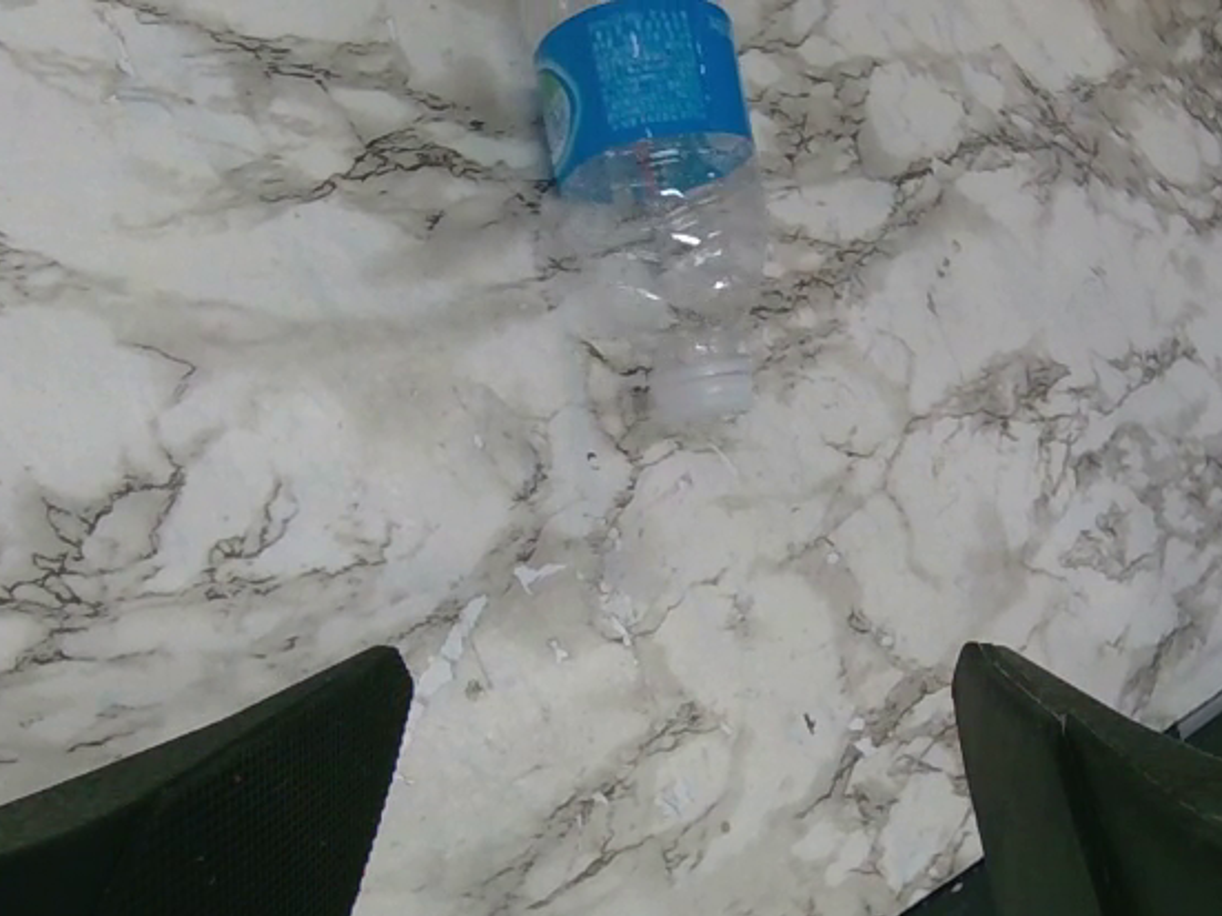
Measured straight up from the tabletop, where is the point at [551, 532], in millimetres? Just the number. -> 0
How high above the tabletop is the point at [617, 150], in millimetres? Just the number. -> 38
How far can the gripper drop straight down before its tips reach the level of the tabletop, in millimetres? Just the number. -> 153
